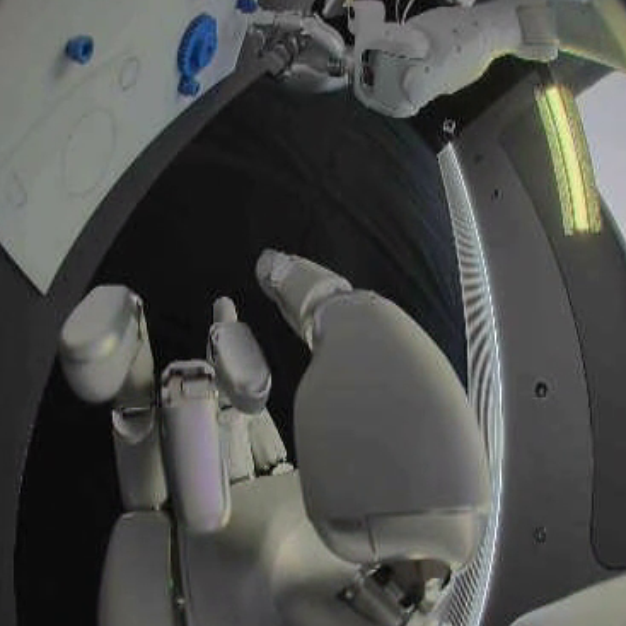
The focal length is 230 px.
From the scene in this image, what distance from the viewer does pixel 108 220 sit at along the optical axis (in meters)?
0.190

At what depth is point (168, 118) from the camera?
210mm

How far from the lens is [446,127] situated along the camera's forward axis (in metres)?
2.356

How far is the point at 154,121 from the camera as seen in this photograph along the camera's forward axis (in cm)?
18.7
